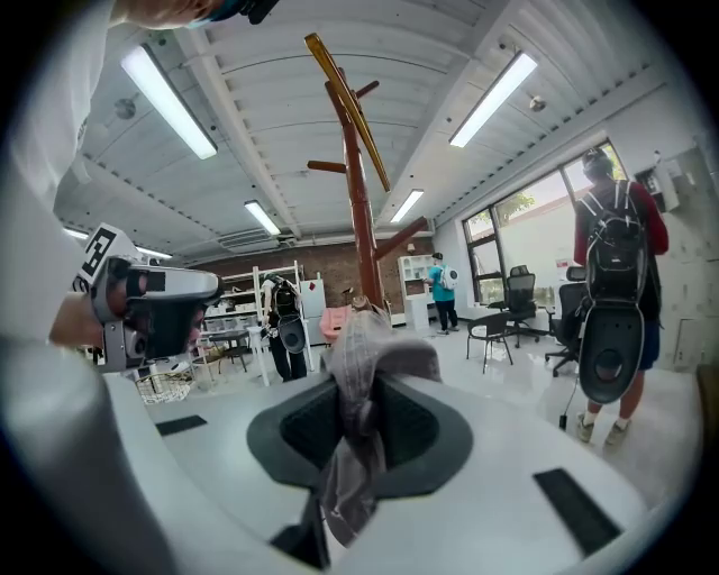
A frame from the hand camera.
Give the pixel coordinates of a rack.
(357, 192)
